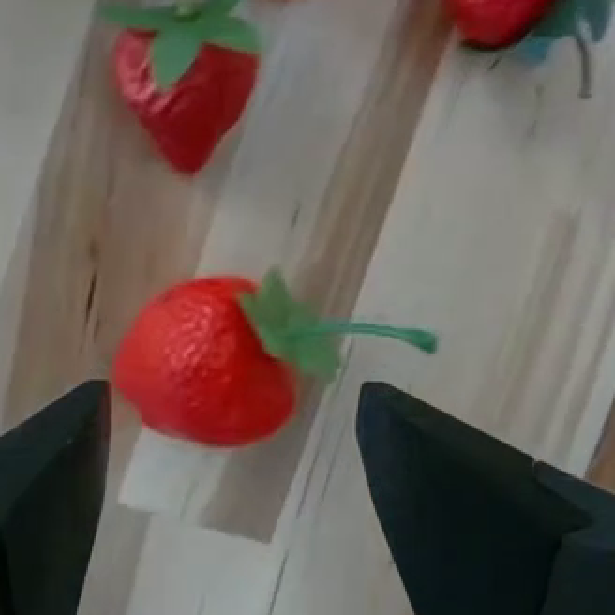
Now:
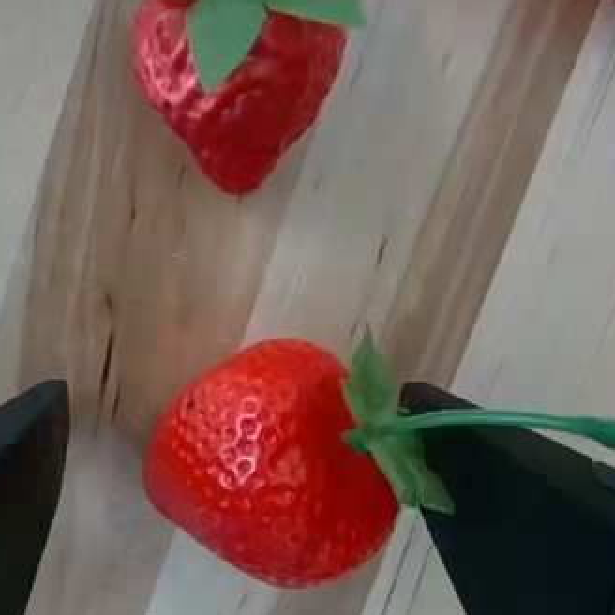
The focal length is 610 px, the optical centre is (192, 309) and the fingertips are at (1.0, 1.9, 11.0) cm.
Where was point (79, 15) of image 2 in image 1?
[75, 39]
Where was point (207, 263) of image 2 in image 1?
[166, 221]
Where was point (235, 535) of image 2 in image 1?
[186, 419]
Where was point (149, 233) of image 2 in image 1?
[123, 198]
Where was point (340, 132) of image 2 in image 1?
[261, 128]
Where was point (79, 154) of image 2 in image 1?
[74, 137]
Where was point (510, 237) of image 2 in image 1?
[390, 209]
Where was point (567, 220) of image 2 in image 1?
[432, 197]
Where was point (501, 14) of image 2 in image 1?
[378, 49]
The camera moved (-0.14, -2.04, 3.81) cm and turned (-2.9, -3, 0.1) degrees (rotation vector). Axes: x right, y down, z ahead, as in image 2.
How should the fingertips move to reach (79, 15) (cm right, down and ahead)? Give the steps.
Same point in image 1: (75, 39)
Lens distortion: small
Corrected for the turn = (75, 39) rotated by (2.9, 3, -0.1) degrees = (105, 4)
Shift in x = 105 - 79 = 26 px
Pixels from centre = 105 - 192 = -87 px
Depth = (focal length · move right - pixels from centre · move ahead) / shift = (610 · (-0.14) - (-87) · 3.81) / 26 = (-85.4 - (-331.47)) / 26 = 246.07 / 26 = 9.5 cm
Right of the camera = (x - centre x) · depth / focal length = (79 - 192) · 9.5 / 610 = -1.8 cm
Down from the camera = (y - centre y) · depth / focal length = (15 - 309) · 9.5 / 610 = -4.6 cm
Offset = (right, down, depth) - fingertips = (-1.8, -4.6, 9.5) - (1.0, 1.9, 11.0) = (-2.8, -6.5, -1.5) cm
Between the fingers? no
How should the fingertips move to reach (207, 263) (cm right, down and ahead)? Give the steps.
Same point in image 1: (166, 221)
Lens distortion: small
Corrected for the turn = (166, 221) rotated by (2.9, 3, -0.1) degrees = (198, 189)
Shift in y = 189 - 263 = -74 px
Pixels from centre = 189 - 309 = -120 px
Depth = (focal length · move down - pixels from centre · move ahead) / shift = (610 · (-2.04) - (-120) · 3.81) / (-74) = (-1244.4 - (-457.2)) / (-74) = -787.2 / (-74) = 10.6 cm
Right of the camera = (x - centre x) · depth / focal length = (207 - 192) · 10.6 / 610 = 0.3 cm
Down from the camera = (y - centre y) · depth / focal length = (263 - 309) · 10.6 / 610 = -0.8 cm
Offset = (right, down, depth) - fingertips = (0.3, -0.8, 10.6) - (1.0, 1.9, 11.0) = (-0.7, -2.7, -0.4) cm
Between the fingers? no
